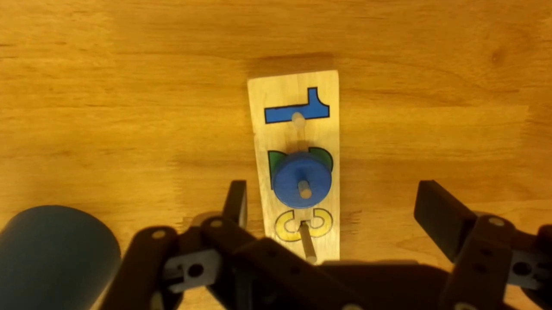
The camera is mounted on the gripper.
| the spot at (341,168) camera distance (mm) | 219 |
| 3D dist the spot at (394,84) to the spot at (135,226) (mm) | 199 |
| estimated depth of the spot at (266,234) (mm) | 220 |
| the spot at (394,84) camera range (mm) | 199 |
